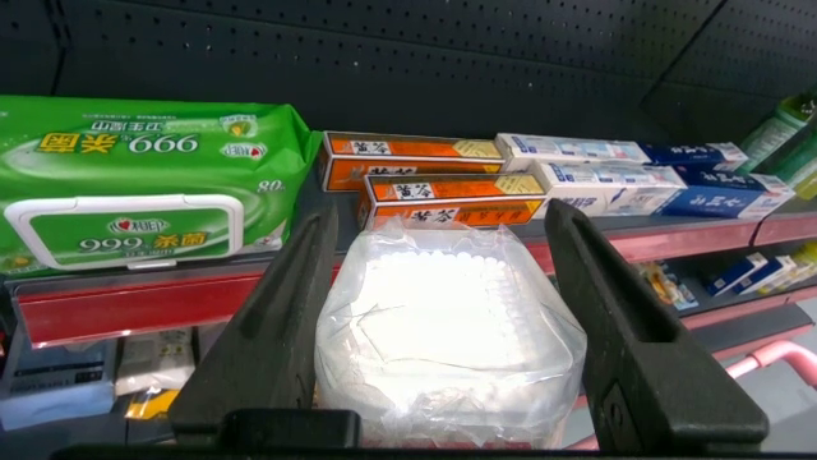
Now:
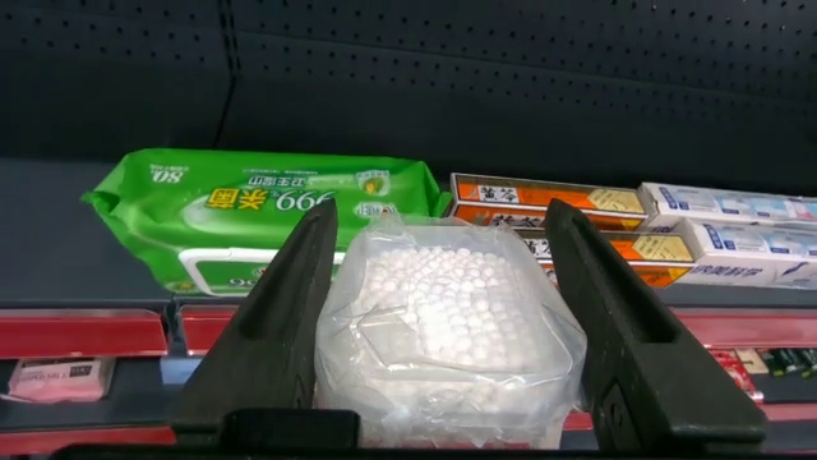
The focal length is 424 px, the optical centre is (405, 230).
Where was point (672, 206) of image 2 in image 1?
[523, 150]
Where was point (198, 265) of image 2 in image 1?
[33, 222]
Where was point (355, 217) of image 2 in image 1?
[223, 157]
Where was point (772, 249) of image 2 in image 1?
[601, 179]
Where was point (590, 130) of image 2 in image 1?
[451, 100]
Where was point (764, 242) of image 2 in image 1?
[594, 174]
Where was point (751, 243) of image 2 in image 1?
[585, 175]
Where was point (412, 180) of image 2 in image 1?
[280, 122]
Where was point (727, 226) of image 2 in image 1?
[566, 164]
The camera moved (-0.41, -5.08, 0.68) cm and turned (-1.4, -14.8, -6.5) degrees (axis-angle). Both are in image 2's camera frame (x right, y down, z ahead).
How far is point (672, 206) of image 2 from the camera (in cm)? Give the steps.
In image 1: (523, 150)
Lens distortion: small
Corrected for the turn = (523, 150) rotated by (1.4, 14.8, 6.5) degrees = (665, 151)
Disparity in y = 151 - 206 = -55 px
Pixels from centre = 151 - 230 = -79 px
Depth = (focal length * move down - pixels from centre * move ahead) / disparity = (424 * (-5.08) - (-79) * 0.68) / (-55) = (-2153.92 - (-53.72)) / (-55) = -2100.2 / (-55) = 38.2 cm
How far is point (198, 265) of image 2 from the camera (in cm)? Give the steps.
In image 1: (33, 222)
Lens distortion: small
Corrected for the turn = (33, 222) rotated by (1.4, 14.8, 6.5) degrees = (196, 184)
Disparity in y = 184 - 265 = -81 px
Pixels from centre = 184 - 230 = -46 px
Depth = (focal length * move down - pixels from centre * move ahead) / disparity = (424 * (-5.08) - (-46) * 0.68) / (-81) = (-2153.92 - (-31.28)) / (-81) = -2122.64 / (-81) = 26.2 cm
